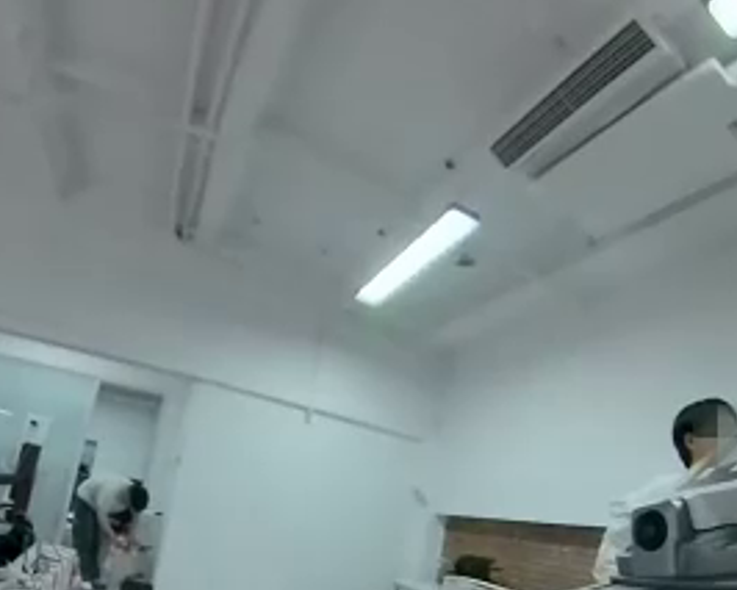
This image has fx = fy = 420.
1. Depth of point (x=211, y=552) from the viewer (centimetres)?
299.7 centimetres, roughly.
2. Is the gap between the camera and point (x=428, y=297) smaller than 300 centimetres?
Nope.
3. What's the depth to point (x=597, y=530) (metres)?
Maybe 2.492 metres.
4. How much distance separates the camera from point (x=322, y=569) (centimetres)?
336.2 centimetres or so.
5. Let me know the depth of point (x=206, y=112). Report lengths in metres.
The camera is 2.876 metres from point (x=206, y=112).
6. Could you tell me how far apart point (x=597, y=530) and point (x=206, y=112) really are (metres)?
Roughly 3.908 metres in a straight line.
